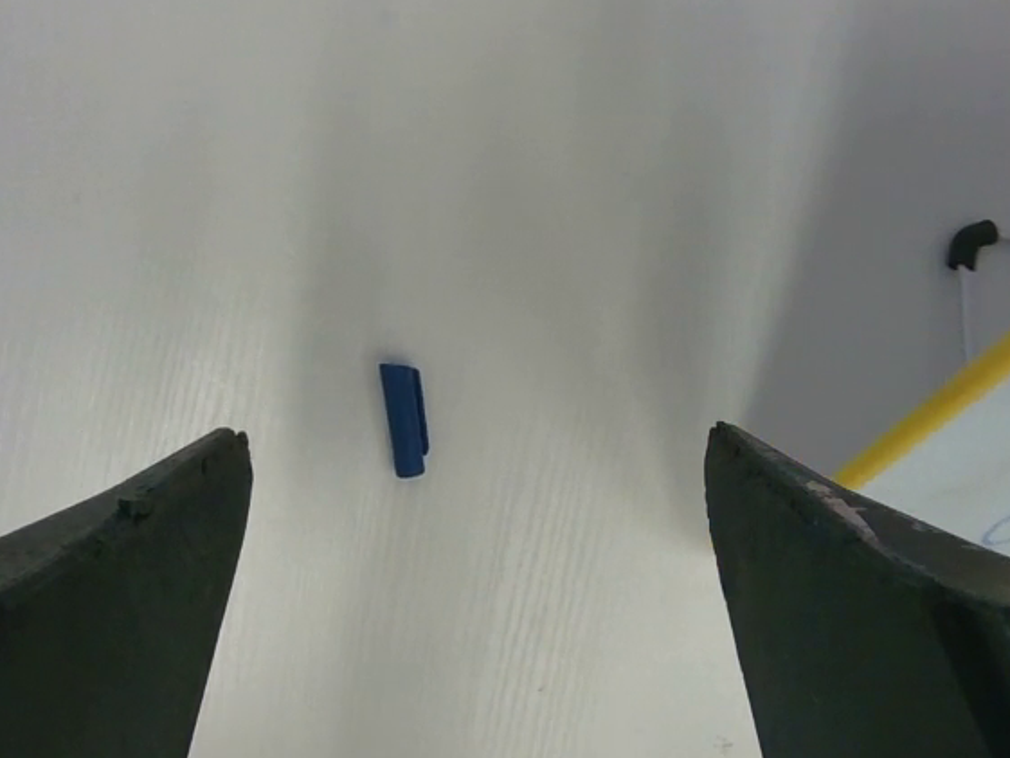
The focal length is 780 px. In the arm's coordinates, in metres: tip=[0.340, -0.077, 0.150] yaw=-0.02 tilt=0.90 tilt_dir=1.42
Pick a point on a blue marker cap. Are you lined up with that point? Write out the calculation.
Blue marker cap: pixel (400, 377)
Going straight down, the gripper lands at: (413, 403)
Offset right in the picture: about -0.005 m
Offset up in the picture: about 0.010 m
Picture right, in the arm's axes = (cos(yaw), sin(yaw)) = (cos(-0.02), sin(-0.02)) = (1.000, -0.020)
Picture up, in the arm's axes = (-sin(yaw), cos(yaw)) = (0.020, 1.000)
Move = offset right * picture right + offset up * picture up = -0.005 * (1.000, -0.020) + 0.010 * (0.020, 1.000) = (-0.005, 0.010) m
New position = tip + move = (0.340, -0.077) + (-0.005, 0.010) = (0.335, -0.067) m
Length of the move = sqrt((-0.005)^2 + 0.010^2) = 0.011 m
Lined up (within 0.02 m)? 0.011 < 0.02, so yes
